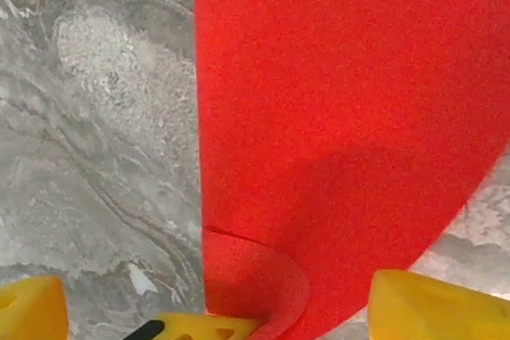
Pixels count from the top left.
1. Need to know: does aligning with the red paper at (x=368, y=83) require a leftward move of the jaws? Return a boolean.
false
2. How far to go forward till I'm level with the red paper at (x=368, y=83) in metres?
0.047
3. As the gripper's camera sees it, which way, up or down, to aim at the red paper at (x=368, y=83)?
up
